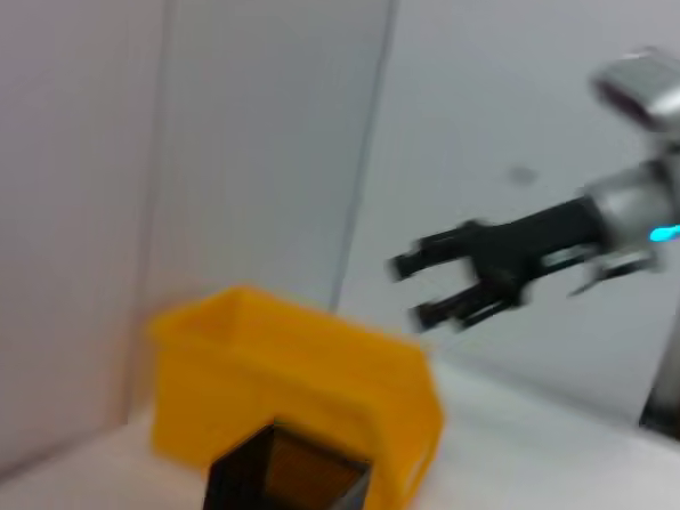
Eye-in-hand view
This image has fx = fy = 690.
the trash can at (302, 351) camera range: 62.4 cm
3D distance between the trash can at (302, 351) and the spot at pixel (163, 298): 13.1 cm
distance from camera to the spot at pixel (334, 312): 96.4 cm
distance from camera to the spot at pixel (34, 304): 48.6 cm
